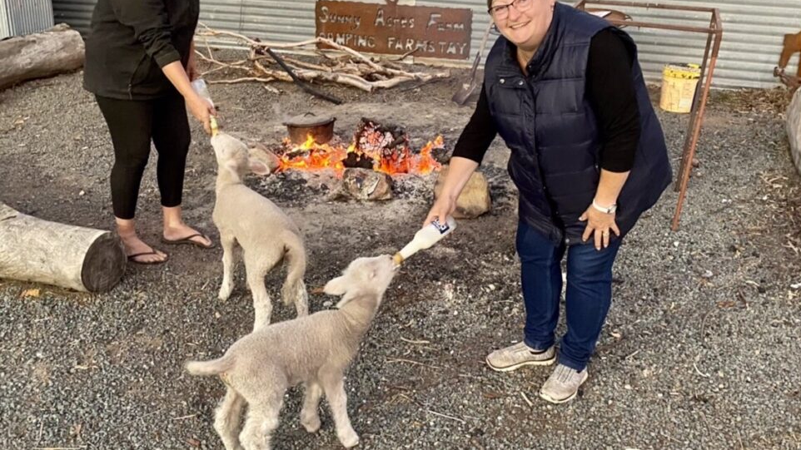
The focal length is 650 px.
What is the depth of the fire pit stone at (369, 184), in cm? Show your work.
Edge pixels: (341, 181), (392, 189)
Real size ≈ 38.7 cm
Size in pixels = √((392 − 341)² + (189 − 181)²) = 52 px
Depth = focal length × real size ÷ size in pixels = 650 × 38.7 ÷ 52 = 483.8 cm
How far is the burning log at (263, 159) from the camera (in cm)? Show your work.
Edge pixels: (253, 145), (276, 170)
Real size ≈ 25.2 cm
Size in pixels = √((276 − 253)² + (170 − 145)²) = 34 px
Depth = focal length × real size ÷ size in pixels = 650 × 25.2 ÷ 34 = 481.8 cm
